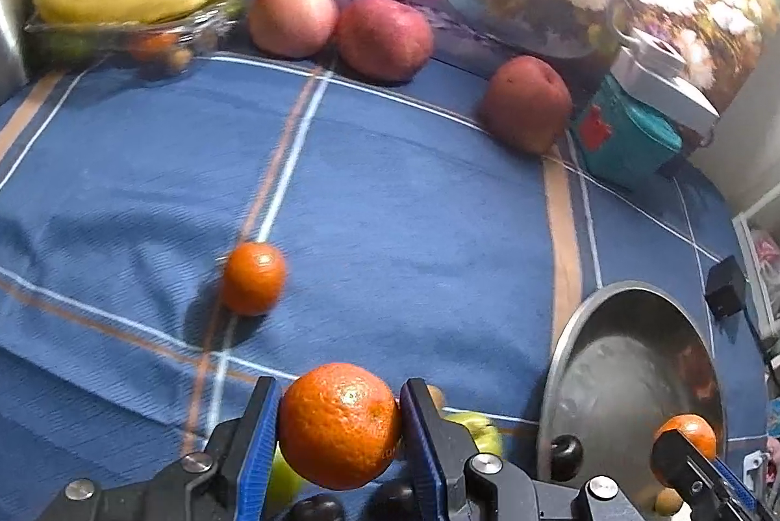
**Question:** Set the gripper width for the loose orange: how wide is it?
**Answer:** 30 mm.

